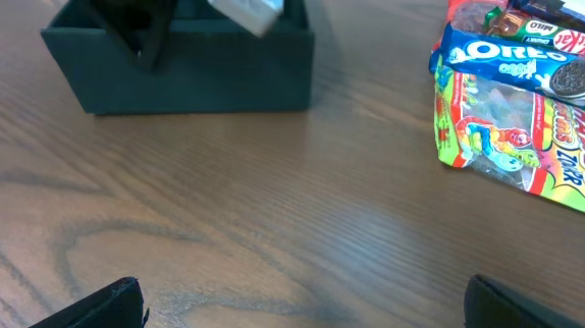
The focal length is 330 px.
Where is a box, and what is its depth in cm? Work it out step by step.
Pixel: (225, 70)
Opposite edges: (53, 57), (312, 57)
Span in the image = 312 - 53 = 259 px
Actual span ~ 20.0 cm
Distance from the camera = focal length * actual span / span in the image = 330 * 20.0 / 259 = 25.5 cm
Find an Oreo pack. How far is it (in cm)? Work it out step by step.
Pixel: (572, 79)
Opposite edges: (529, 90), (541, 49)
Span in the image = sqrt((541 - 529)**2 + (90 - 49)**2) = 43 px
Actual span ~ 4.0 cm
Distance from the camera = focal length * actual span / span in the image = 330 * 4.0 / 43 = 30.7 cm
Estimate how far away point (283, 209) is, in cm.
24.5
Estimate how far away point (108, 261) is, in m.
0.22
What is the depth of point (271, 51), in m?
0.26
